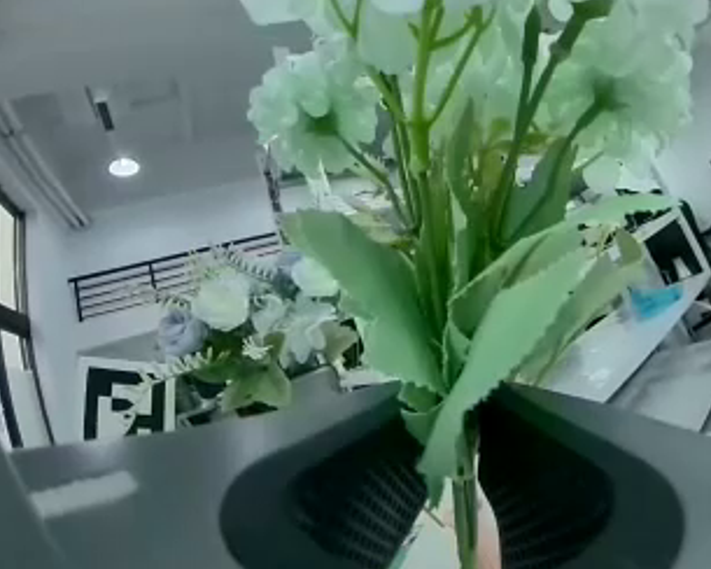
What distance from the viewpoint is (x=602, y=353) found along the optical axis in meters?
1.254

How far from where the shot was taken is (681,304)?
47.05 inches

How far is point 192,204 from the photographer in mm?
6782

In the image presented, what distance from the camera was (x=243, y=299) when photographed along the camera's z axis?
0.795ft

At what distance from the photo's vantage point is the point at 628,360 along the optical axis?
1047mm

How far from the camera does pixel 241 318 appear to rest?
0.781 ft

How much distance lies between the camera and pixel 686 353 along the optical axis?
1.547m

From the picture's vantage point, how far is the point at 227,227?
22.545 ft

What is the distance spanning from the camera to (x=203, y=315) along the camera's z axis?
233mm
